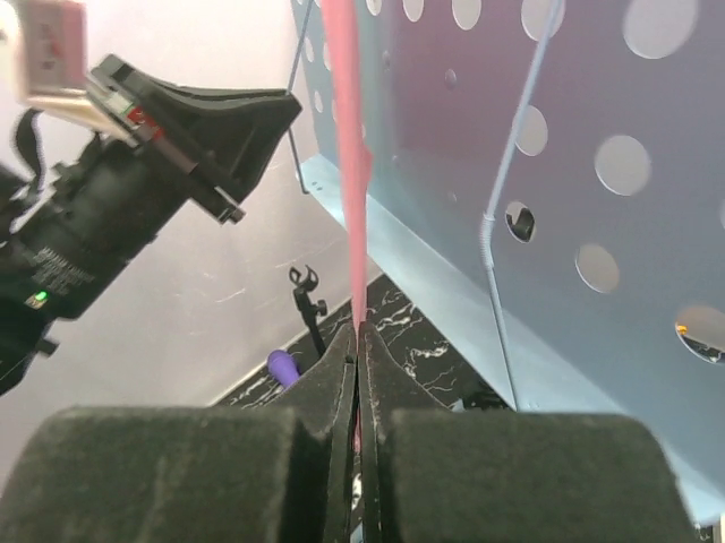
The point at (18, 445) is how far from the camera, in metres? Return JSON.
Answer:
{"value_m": 0.676}
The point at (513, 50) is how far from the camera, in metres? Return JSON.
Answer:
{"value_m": 0.168}
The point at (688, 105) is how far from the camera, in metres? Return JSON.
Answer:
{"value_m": 0.118}
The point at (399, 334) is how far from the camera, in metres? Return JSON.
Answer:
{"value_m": 0.856}
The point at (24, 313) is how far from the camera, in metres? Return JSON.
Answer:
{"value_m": 0.254}
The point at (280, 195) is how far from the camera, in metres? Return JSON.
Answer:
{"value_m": 0.817}
